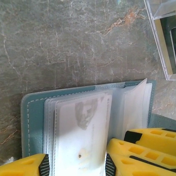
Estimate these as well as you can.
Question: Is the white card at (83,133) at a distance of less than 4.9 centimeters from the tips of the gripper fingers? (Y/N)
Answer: Y

